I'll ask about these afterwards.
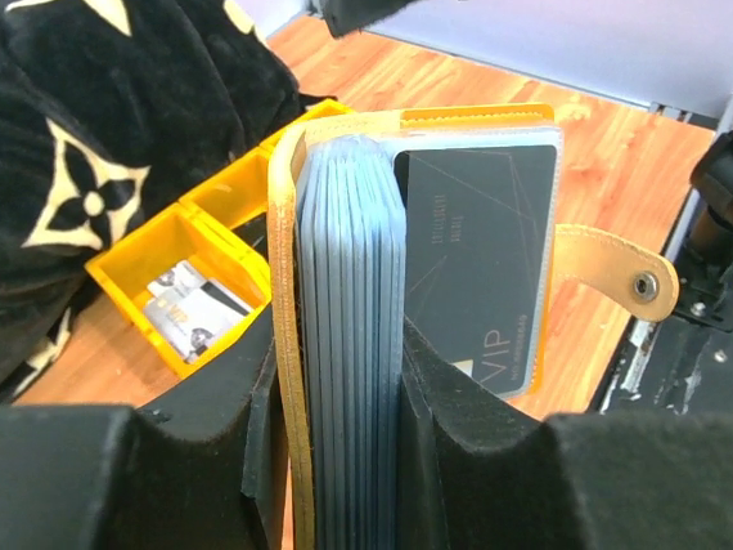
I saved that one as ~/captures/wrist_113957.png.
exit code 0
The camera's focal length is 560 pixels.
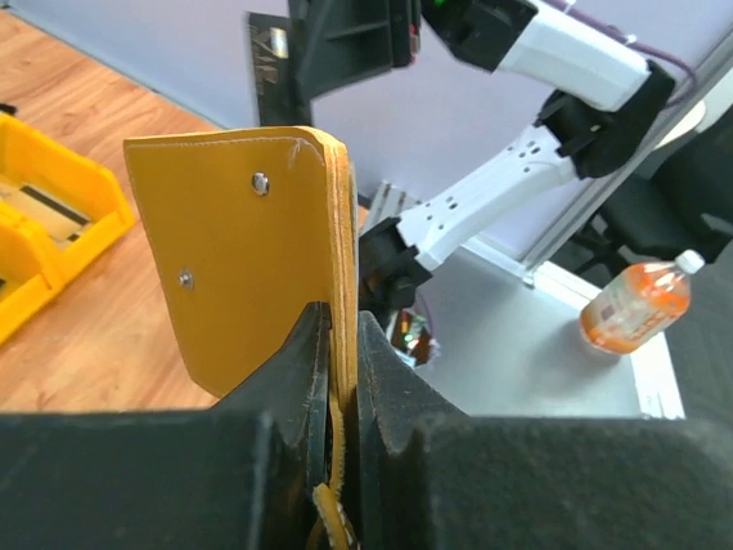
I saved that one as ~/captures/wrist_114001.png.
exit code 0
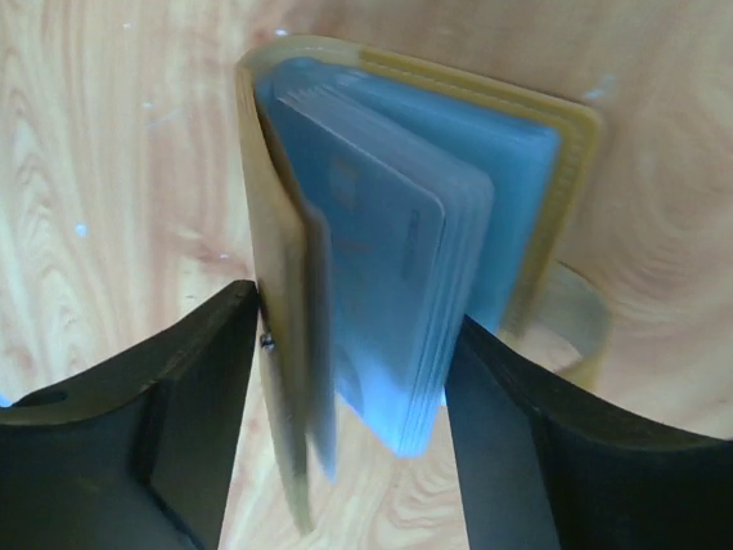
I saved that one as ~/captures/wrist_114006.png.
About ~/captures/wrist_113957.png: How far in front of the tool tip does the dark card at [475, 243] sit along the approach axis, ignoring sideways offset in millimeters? 22
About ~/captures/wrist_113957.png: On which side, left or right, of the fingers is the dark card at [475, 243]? right
